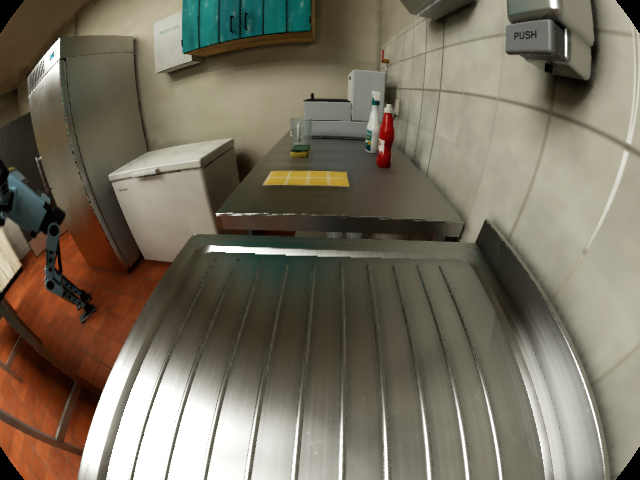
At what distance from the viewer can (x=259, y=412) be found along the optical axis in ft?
0.617

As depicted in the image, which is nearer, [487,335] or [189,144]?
[487,335]

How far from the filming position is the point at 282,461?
5.78 inches

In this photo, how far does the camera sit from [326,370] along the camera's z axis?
0.768 feet

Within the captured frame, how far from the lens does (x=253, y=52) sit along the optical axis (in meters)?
1.207

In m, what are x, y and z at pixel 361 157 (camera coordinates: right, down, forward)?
(0.163, -0.324, 0.852)

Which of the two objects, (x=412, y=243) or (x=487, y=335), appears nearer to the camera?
(x=487, y=335)

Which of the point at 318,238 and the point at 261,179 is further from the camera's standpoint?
the point at 261,179

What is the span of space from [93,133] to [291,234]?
1.880 meters

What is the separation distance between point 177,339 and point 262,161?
0.707 meters

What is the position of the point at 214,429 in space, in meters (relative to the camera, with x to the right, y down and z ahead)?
(-0.111, 0.199, 0.164)

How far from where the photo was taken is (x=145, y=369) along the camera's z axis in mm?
205

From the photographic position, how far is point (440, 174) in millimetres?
618

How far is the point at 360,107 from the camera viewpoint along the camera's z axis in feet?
3.342

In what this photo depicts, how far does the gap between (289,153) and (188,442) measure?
93.7 cm

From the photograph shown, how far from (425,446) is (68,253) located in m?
3.668

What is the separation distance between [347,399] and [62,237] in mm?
4407

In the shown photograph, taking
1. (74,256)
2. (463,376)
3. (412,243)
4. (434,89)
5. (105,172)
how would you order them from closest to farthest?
(463,376) < (412,243) < (434,89) < (105,172) < (74,256)

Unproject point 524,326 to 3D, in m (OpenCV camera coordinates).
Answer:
(0.323, 0.137, 0.242)

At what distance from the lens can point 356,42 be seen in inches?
45.35

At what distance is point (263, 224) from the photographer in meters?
0.514

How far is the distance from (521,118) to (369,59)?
142.1 centimetres

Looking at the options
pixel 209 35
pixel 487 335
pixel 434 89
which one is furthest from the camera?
pixel 209 35
